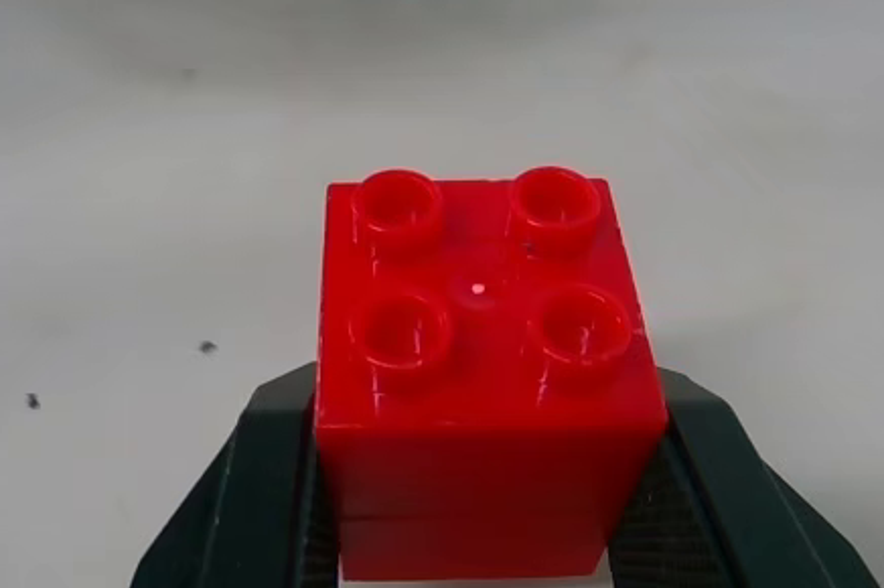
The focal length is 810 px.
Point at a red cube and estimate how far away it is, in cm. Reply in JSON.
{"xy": [493, 416], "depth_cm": 6.9}
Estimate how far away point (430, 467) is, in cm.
7.4
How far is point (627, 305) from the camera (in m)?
0.077
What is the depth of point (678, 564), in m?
0.068
